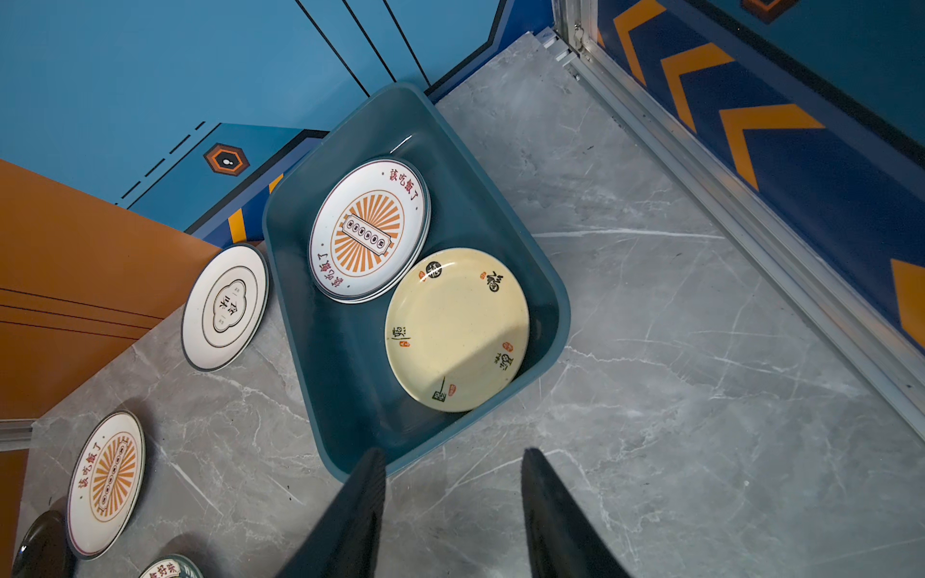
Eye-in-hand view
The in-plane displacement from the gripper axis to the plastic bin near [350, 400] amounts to 11 centimetres left and 17 centimetres down.
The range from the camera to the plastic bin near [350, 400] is 34 centimetres.
